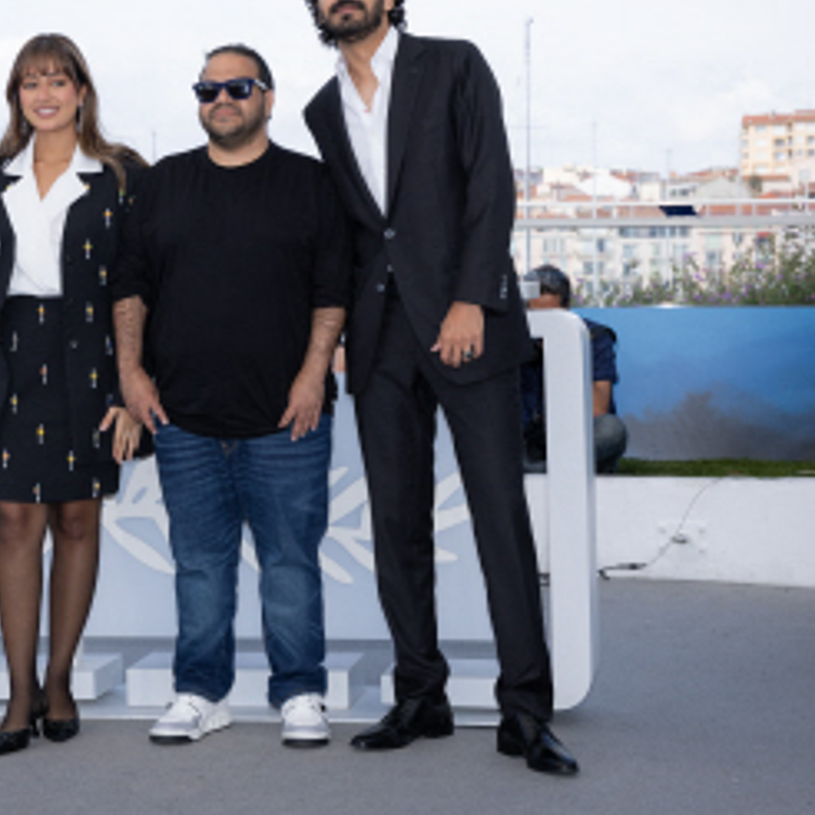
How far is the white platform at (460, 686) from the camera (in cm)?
426.2
